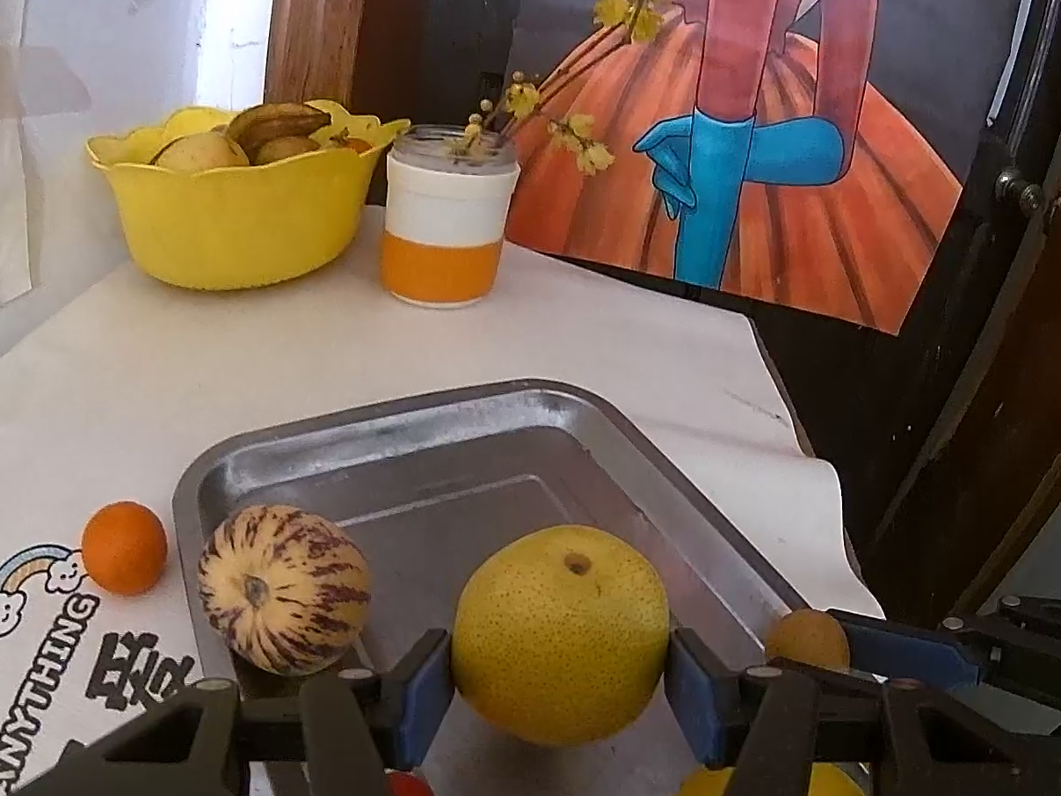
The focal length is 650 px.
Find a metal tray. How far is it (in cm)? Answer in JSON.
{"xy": [433, 482], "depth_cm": 25.9}
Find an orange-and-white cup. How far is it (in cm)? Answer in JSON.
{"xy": [448, 204], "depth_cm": 33.3}
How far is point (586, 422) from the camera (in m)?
0.30
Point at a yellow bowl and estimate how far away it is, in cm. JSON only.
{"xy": [228, 228], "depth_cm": 30.0}
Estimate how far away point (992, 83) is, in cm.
54.2
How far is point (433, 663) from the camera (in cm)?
12.7
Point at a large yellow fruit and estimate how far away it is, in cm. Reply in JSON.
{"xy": [561, 632], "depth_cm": 12.6}
